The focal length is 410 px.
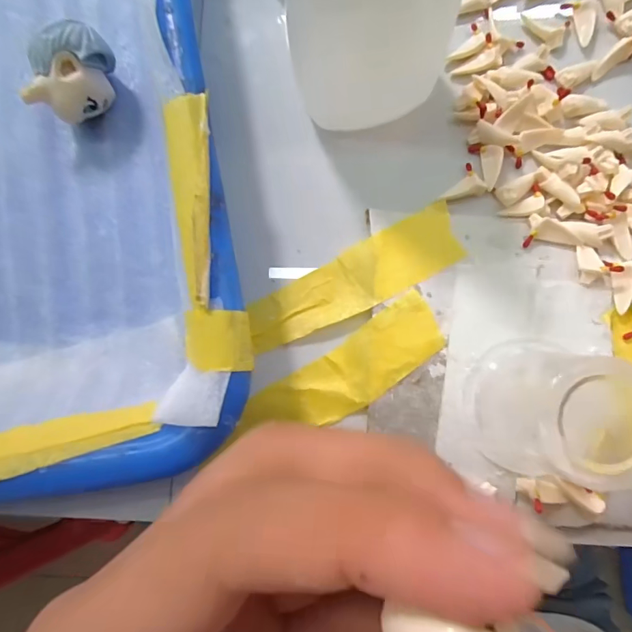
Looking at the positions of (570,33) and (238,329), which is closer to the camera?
(238,329)

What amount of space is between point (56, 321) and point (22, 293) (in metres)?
0.015

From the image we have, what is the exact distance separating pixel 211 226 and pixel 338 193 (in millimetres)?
49

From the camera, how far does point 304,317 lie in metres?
0.132

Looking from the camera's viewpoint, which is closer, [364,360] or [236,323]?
[236,323]

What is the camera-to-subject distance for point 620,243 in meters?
0.126

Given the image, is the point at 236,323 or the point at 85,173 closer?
the point at 236,323

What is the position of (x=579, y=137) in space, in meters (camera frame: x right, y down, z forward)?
(0.082, -0.056, 0.129)

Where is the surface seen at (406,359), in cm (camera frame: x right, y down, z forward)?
(2.7, 1.3, 12.4)

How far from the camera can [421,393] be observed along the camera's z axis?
124 millimetres

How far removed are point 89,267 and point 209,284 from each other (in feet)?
0.190

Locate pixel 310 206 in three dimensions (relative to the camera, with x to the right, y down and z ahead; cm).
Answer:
(-0.2, -3.6, 13.7)

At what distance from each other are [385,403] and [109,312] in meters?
0.092

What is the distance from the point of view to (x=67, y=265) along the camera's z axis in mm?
134

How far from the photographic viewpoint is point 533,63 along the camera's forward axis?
5.29 inches

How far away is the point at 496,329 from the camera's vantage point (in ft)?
0.403

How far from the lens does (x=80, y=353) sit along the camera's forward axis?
128 mm

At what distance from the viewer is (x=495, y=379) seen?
12.0 cm

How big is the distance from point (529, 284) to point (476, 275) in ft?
0.052

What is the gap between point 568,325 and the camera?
0.122 m

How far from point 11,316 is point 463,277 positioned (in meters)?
0.143
